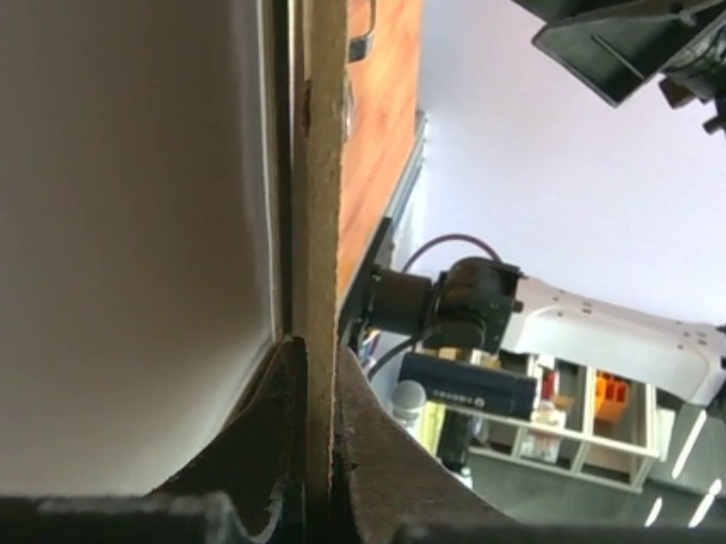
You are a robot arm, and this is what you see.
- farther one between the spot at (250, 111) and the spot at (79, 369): the spot at (250, 111)
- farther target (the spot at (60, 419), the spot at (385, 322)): the spot at (385, 322)
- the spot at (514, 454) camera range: 181 inches
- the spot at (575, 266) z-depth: 41 inches
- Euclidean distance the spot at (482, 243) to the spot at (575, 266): 5 inches
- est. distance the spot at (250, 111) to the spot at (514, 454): 177 inches
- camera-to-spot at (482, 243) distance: 41 inches
